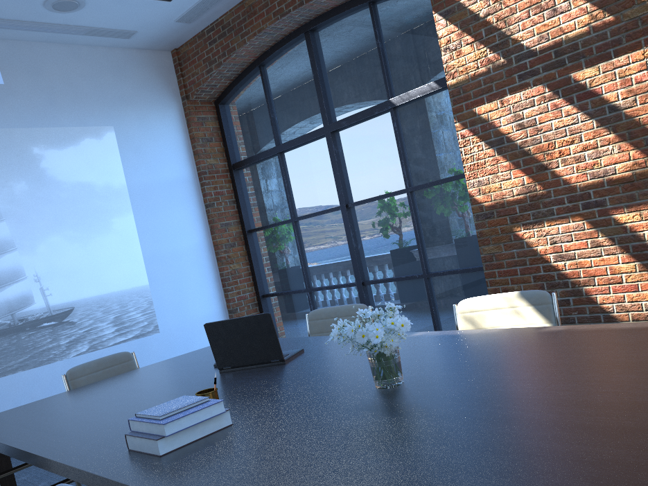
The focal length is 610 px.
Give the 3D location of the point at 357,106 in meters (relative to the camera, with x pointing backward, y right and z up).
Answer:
(-6.20, 0.34, 1.36)

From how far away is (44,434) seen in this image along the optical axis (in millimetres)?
2654

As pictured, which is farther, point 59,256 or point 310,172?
point 310,172

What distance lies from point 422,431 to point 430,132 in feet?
14.1

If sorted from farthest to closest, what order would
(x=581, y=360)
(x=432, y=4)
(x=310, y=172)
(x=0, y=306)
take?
1. (x=310, y=172)
2. (x=0, y=306)
3. (x=432, y=4)
4. (x=581, y=360)

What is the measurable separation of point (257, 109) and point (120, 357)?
3.96m

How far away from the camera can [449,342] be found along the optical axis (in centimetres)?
280

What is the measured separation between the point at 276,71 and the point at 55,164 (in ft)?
8.40

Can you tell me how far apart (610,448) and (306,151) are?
227 inches

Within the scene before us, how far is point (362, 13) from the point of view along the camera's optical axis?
5987 mm

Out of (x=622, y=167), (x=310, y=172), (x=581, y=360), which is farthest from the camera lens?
(x=310, y=172)

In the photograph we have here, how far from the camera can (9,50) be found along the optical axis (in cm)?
629

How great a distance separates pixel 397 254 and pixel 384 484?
4.80m

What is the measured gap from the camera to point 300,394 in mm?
2392

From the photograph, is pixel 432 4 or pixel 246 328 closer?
pixel 246 328

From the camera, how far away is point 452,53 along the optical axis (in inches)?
189

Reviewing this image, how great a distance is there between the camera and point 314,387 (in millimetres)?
2472

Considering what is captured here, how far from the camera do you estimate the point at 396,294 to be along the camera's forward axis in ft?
20.3

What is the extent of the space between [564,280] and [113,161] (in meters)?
4.88

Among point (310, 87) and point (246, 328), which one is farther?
point (310, 87)

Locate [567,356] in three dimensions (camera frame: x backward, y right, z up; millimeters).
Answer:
(-2131, 855, -399)

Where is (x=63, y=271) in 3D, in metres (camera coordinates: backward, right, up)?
(-6.31, -2.66, -0.29)

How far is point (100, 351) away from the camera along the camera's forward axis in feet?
21.1
